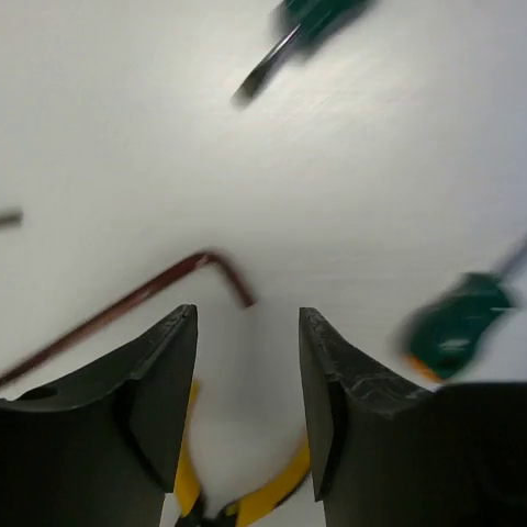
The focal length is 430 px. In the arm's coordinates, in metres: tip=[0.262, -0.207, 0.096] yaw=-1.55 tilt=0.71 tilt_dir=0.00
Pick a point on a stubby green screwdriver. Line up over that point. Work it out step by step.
Stubby green screwdriver: at (310, 19)
Spot straight below the gripper: (249, 274)
Error right in the image ≈ 0.026 m
Error up in the image ≈ 0.116 m
Image right, in the arm's axes = (cos(yaw), sin(yaw)) = (cos(-1.55), sin(-1.55)) = (0.021, -1.000)
Image up, in the arm's axes = (-sin(yaw), cos(yaw)) = (1.000, 0.021)
Move = error right × image right + error up × image up = 0.026 × (0.021, -1.000) + 0.116 × (1.000, 0.021) = (0.117, -0.024) m
Goal = tip + move = (0.262, -0.207) + (0.117, -0.024) = (0.379, -0.231) m
Distance to move = √(0.117² + (-0.024)²) = 0.119 m
Lined up before the move (within 0.02 m)? 0.119 ≥ 0.02, so no
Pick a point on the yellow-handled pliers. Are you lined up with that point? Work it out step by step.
Yellow-handled pliers: at (251, 505)
Spot straight below the gripper: (249, 274)
Error right in the image ≈ 0.001 m
Error up in the image ≈ -0.133 m
Image right, in the arm's axes = (cos(yaw), sin(yaw)) = (cos(-1.55), sin(-1.55)) = (0.021, -1.000)
Image up, in the arm's axes = (-sin(yaw), cos(yaw)) = (1.000, 0.021)
Move = error right × image right + error up × image up = 0.001 × (0.021, -1.000) + (-0.133) × (1.000, 0.021) = (-0.133, -0.004) m
Goal = tip + move = (0.262, -0.207) + (-0.133, -0.004) = (0.129, -0.211) m
Distance to move = √((-0.133)² + (-0.004)²) = 0.133 m
Lined up (within 0.02 m)? 0.133 ≥ 0.02, so no
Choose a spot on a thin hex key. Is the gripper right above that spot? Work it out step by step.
Thin hex key: at (200, 258)
Spot straight below the gripper: (249, 274)
Error right in the image ≈ -0.026 m
Error up in the image ≈ 0.009 m
Image right, in the arm's axes = (cos(yaw), sin(yaw)) = (cos(-1.55), sin(-1.55)) = (0.021, -1.000)
Image up, in the arm's axes = (-sin(yaw), cos(yaw)) = (1.000, 0.021)
Move = error right × image right + error up × image up = -0.026 × (0.021, -1.000) + 0.009 × (1.000, 0.021) = (0.008, 0.026) m
Goal = tip + move = (0.262, -0.207) + (0.008, 0.026) = (0.270, -0.181) m
Distance to move = √(0.008² + 0.026²) = 0.027 m
Lined up (within 0.02 m)? 0.027 ≥ 0.02, so no
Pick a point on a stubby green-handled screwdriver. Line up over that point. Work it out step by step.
Stubby green-handled screwdriver: at (444, 332)
Spot straight below the gripper: (249, 274)
Error right in the image ≈ 0.091 m
Error up in the image ≈ -0.022 m
Image right, in the arm's axes = (cos(yaw), sin(yaw)) = (cos(-1.55), sin(-1.55)) = (0.021, -1.000)
Image up, in the arm's axes = (-sin(yaw), cos(yaw)) = (1.000, 0.021)
Move = error right × image right + error up × image up = 0.091 × (0.021, -1.000) + (-0.022) × (1.000, 0.021) = (-0.020, -0.091) m
Goal = tip + move = (0.262, -0.207) + (-0.020, -0.091) = (0.242, -0.298) m
Distance to move = √((-0.020)² + (-0.091)²) = 0.093 m
Lined up before the move (within 0.02 m)? 0.093 ≥ 0.02, so no
